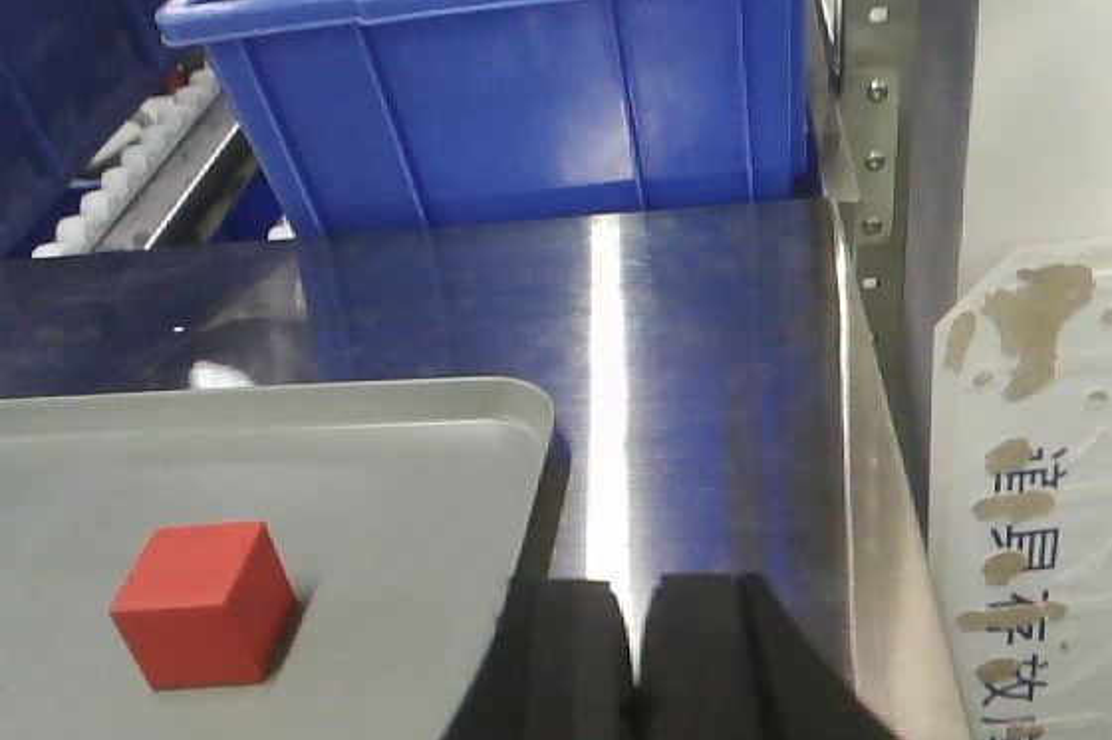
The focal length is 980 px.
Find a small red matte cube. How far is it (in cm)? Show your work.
Position in the image: (205, 604)
Edges: (110, 612), (296, 599)
Size in pixels = √((296 - 110)² + (612 - 599)²) = 186 px
True size ≈ 5.5 cm
Depth = focal length × true size / size in pixels = 980 × 5.5 / 186 = 29.0 cm
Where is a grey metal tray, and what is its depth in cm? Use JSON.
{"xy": [394, 489], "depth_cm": 37.0}
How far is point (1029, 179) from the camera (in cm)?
76.6
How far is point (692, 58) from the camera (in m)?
0.534
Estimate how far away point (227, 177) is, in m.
0.734
